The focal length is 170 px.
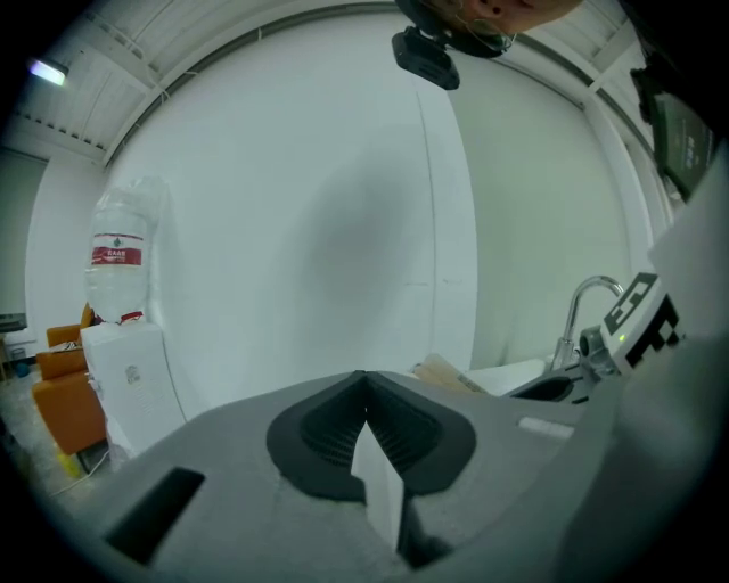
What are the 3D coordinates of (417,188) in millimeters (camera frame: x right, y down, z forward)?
(116, -223, 337)

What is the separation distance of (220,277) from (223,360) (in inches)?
9.16

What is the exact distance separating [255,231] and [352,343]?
350mm

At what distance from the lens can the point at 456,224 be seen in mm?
332

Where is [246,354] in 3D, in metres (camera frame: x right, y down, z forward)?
(-0.303, 0.167, 0.376)

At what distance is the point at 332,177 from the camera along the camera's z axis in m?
0.351

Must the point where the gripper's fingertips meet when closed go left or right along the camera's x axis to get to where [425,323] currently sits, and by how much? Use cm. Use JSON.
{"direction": "right", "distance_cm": 11.7}

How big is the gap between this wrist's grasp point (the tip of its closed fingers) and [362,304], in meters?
0.242

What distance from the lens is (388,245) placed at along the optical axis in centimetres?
34.4

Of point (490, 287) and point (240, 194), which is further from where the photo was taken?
point (490, 287)

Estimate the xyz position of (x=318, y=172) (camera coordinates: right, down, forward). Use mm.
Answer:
(-109, -278, 353)

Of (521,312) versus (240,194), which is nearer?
(240,194)

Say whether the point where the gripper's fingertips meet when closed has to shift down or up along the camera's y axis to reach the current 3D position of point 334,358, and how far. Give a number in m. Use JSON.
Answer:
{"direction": "down", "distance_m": 0.096}

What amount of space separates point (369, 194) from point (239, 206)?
341 millimetres

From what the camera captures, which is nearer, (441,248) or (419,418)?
(419,418)

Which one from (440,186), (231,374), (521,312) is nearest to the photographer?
(440,186)

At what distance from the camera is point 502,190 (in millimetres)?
494

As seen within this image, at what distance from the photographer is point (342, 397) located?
7.7 cm

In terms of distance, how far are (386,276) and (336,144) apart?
1.161ft

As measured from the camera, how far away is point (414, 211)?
33.9 centimetres

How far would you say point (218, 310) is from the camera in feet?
1.245

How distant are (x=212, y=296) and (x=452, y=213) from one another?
63.7 cm

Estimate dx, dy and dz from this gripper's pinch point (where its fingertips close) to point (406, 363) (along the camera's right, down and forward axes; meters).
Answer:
(0.080, 0.105, 0.234)

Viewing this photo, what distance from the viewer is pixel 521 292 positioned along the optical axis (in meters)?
0.486

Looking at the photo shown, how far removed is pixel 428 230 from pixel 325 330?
1.003ft

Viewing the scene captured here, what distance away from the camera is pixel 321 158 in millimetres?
352

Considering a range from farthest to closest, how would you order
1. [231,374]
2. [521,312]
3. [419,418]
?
[521,312], [231,374], [419,418]
